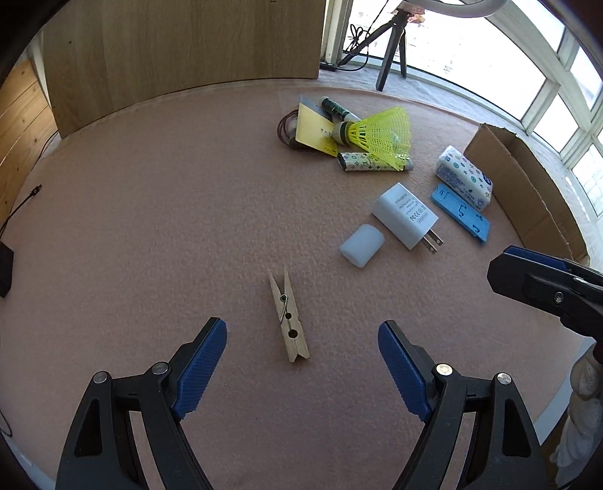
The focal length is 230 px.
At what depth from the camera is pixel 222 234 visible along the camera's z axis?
168mm

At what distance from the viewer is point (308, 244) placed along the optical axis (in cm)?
17.1

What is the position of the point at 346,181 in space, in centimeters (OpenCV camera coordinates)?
(4.0, -6.9, 20.3)

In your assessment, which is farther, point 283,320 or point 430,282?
point 430,282

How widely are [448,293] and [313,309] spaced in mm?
115

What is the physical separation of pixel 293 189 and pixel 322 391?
15.6 cm

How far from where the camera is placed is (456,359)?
140mm

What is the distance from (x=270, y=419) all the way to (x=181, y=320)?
3.40 inches

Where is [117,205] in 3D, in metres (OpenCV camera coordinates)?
(-0.182, -0.051, 0.171)

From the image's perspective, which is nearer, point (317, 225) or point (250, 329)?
point (250, 329)

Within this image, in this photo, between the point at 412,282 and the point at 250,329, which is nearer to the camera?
the point at 250,329

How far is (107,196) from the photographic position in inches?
6.88

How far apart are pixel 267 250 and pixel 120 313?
0.13 metres

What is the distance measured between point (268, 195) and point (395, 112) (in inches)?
5.72

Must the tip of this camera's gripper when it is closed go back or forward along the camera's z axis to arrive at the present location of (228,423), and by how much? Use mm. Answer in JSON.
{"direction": "back", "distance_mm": 19}

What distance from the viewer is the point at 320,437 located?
0.11 meters

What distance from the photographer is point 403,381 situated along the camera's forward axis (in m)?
0.08

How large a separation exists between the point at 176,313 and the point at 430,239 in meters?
0.21

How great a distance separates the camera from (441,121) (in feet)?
1.00

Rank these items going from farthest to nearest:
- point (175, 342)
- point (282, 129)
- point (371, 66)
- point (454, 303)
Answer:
1. point (371, 66)
2. point (282, 129)
3. point (454, 303)
4. point (175, 342)

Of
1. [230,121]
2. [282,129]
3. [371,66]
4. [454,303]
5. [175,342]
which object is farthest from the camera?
[371,66]

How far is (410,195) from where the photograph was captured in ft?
0.58

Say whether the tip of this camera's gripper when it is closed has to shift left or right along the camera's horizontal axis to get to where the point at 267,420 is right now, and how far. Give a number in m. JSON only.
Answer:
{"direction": "left", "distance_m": 0.021}

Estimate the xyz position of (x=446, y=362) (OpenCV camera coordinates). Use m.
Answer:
(0.108, 0.079, 0.139)

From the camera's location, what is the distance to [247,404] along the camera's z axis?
11.9 cm

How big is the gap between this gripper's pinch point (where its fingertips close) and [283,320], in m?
0.02

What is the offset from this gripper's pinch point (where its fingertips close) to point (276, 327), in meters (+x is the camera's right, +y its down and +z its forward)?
(-0.016, 0.010, 0.012)
